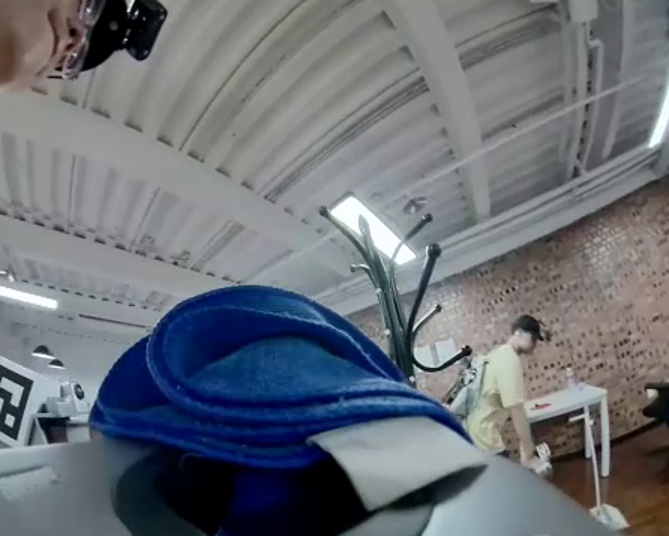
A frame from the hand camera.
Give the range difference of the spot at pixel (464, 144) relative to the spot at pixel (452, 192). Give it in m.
Around -0.72 meters
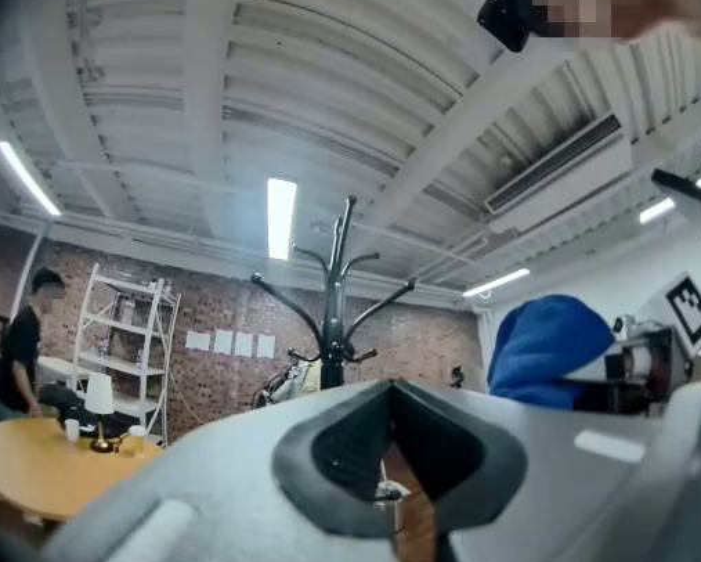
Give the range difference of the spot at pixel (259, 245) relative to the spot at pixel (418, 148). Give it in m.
Around 1.30 meters
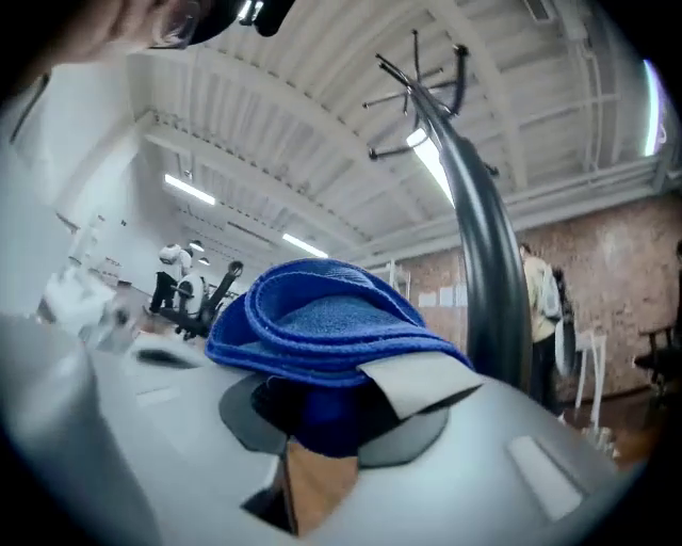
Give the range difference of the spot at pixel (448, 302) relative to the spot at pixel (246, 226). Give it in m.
Around -1.69 meters
